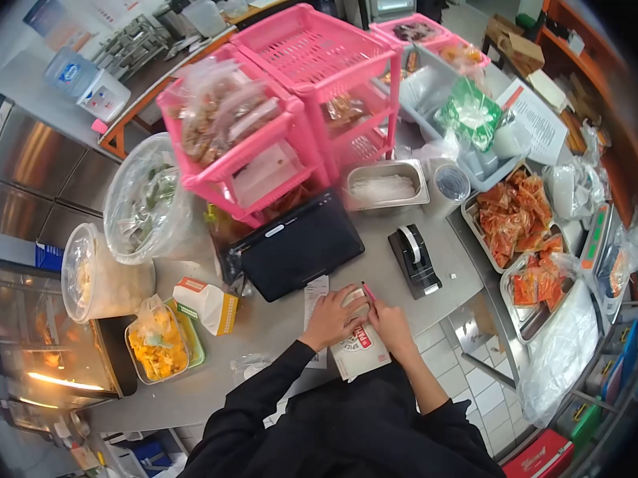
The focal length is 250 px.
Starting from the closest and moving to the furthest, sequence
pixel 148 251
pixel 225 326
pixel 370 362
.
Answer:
1. pixel 148 251
2. pixel 370 362
3. pixel 225 326

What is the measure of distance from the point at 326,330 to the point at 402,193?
32.5 centimetres

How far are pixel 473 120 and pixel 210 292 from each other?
79.0cm

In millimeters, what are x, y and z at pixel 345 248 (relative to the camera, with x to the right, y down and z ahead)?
(58, 20, 530)

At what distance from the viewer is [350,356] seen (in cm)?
46.3

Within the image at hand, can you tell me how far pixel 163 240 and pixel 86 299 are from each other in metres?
0.395

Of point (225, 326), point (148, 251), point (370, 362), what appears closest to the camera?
point (148, 251)

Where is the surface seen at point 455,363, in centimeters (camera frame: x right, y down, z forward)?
(79.0, 69.2, 110.6)

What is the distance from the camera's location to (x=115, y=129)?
1001mm

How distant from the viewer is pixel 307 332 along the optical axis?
0.457m

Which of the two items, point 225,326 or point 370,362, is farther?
point 225,326

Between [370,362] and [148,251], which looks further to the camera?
[370,362]

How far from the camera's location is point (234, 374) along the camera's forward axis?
1.628 feet

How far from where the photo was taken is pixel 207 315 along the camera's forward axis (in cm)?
56.1

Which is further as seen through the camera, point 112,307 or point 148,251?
point 112,307

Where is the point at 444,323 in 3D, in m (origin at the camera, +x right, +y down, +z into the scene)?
(0.690, 0.448, 1.149)

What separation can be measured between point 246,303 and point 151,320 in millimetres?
277

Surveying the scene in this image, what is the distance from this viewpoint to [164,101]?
348 mm

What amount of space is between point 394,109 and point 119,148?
1.598 meters

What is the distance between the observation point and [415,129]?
639 mm

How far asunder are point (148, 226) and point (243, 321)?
0.338m

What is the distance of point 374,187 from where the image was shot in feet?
1.716

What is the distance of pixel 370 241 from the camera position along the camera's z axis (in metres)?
0.578
